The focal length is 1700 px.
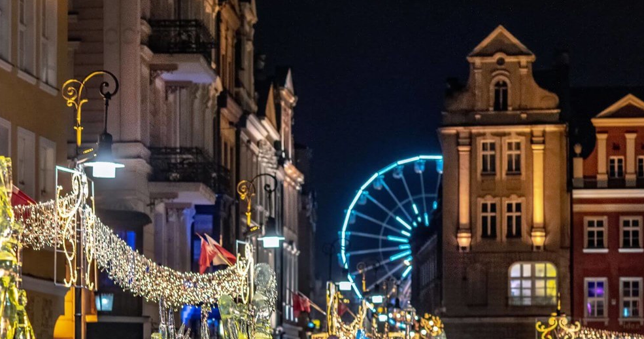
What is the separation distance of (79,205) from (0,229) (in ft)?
42.1

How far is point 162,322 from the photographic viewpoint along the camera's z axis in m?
18.9

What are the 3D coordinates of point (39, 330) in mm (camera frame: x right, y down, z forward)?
(-5399, 3081, 32536)

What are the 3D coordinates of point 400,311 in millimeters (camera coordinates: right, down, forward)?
(3365, 6100, 72979)

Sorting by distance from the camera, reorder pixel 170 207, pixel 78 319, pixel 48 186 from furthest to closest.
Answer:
pixel 170 207, pixel 48 186, pixel 78 319

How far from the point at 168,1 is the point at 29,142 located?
1806cm

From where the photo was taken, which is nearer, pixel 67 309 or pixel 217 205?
pixel 67 309

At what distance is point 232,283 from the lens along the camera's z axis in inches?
1453

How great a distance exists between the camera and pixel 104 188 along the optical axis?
45.3m

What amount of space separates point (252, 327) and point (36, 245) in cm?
685

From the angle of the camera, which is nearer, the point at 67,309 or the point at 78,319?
the point at 78,319

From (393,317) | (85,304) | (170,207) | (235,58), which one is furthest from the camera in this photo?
(393,317)

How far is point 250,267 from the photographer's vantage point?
3331 cm

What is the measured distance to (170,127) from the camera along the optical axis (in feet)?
163

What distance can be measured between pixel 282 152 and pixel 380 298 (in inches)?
604

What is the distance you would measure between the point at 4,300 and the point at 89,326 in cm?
1981

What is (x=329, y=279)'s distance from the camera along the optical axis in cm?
5933

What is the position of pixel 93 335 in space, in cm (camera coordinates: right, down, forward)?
(-399, 289, 2967)

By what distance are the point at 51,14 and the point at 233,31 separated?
3005 centimetres

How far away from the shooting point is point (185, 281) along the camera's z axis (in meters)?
37.4

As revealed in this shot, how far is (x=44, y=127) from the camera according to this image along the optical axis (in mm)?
33545

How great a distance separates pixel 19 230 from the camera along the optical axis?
1127 centimetres

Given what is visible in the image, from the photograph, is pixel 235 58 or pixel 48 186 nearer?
pixel 48 186
